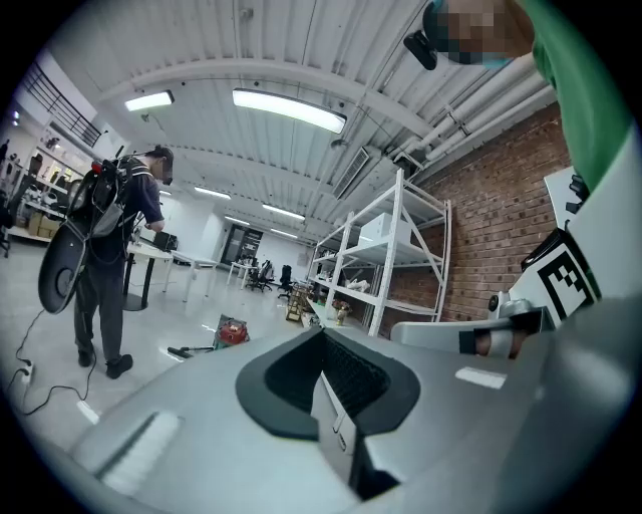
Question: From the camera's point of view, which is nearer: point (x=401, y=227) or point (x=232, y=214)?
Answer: Point (x=401, y=227)

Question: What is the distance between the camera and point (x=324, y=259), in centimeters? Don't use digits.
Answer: Two hundred seventy-three centimetres

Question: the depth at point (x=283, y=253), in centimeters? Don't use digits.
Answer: Five hundred fifty-five centimetres

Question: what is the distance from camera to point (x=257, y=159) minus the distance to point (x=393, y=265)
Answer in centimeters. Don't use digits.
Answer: Eighty-two centimetres

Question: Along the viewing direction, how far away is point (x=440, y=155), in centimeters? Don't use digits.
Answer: One hundred twelve centimetres

